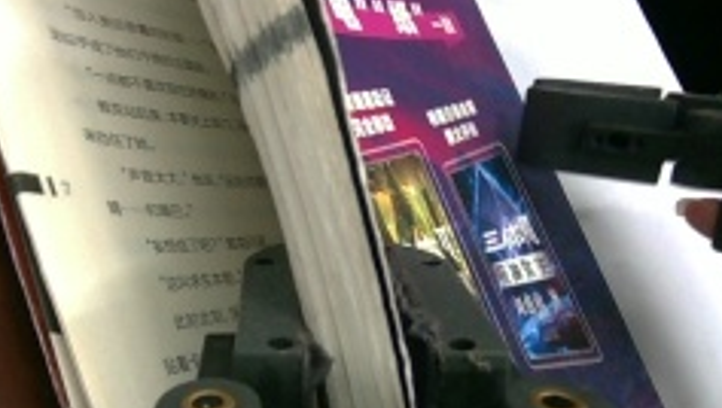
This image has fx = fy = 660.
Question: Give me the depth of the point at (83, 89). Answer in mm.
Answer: 115

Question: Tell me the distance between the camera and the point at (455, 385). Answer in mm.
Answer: 74

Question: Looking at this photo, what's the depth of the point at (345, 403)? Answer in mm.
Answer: 79

